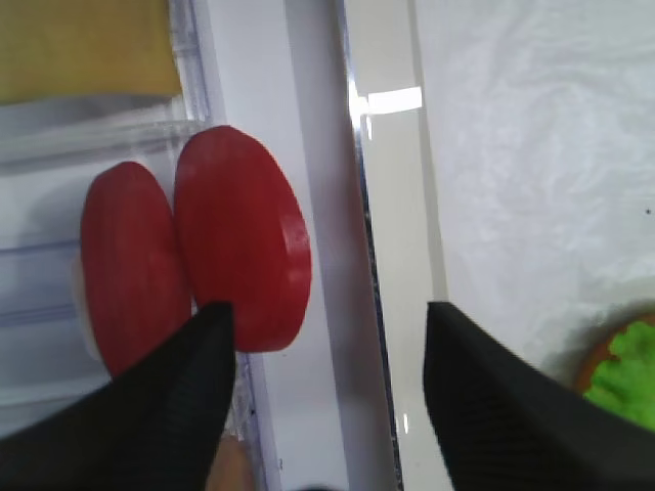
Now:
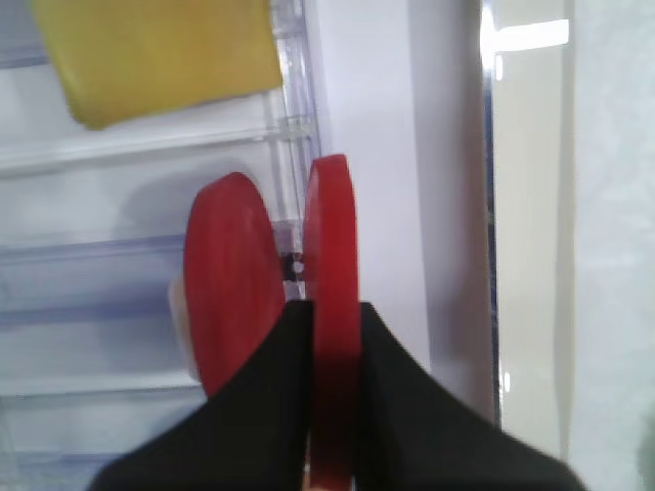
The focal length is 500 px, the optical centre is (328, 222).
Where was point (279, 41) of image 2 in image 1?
[179, 59]
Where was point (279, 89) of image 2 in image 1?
[179, 97]
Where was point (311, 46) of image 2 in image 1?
[206, 59]
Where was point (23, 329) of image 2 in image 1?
out of view
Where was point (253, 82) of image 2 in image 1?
[151, 85]
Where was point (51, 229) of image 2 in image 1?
out of view
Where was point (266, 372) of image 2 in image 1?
on the gripper
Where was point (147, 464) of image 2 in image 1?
on the gripper
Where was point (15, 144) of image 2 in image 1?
out of view
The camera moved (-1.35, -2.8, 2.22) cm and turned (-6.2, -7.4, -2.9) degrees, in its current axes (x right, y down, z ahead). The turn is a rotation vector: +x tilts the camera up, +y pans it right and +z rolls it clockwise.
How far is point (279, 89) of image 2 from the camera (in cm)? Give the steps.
Same point in image 1: (179, 97)
Lens distortion: small
Corrected for the turn = (179, 97) rotated by (6.2, 7.4, 2.9) degrees = (251, 36)
Disparity in y = 36 - 89 = -53 px
Pixels from centre = 36 - 222 = -186 px
Depth = (focal length * move down - pixels from centre * move ahead) / disparity = (500 * (-2.8) - (-186) * 2.22) / (-53) = (-1400 - (-412.92)) / (-53) = -987.08 / (-53) = 18.6 cm
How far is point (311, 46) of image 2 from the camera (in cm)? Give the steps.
Same point in image 1: (206, 59)
Lens distortion: small
Corrected for the turn = (206, 59) rotated by (6.2, 7.4, 2.9) degrees = (279, -3)
Disparity in y = -3 - 46 = -49 px
Pixels from centre = -3 - 222 = -225 px
Depth = (focal length * move down - pixels from centre * move ahead) / disparity = (500 * (-2.8) - (-225) * 2.22) / (-49) = (-1400 - (-499.5)) / (-49) = -900.5 / (-49) = 18.4 cm
